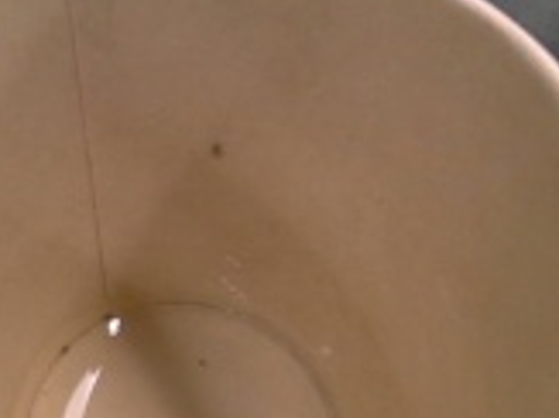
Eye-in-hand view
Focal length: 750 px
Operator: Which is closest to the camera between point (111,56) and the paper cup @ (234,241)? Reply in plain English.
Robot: Going with point (111,56).
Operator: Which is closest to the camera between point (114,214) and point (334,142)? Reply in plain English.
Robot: Going with point (334,142).
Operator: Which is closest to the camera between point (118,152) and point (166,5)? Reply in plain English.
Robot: Going with point (166,5).
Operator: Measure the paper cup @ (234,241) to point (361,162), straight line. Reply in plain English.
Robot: Close to 45 mm.
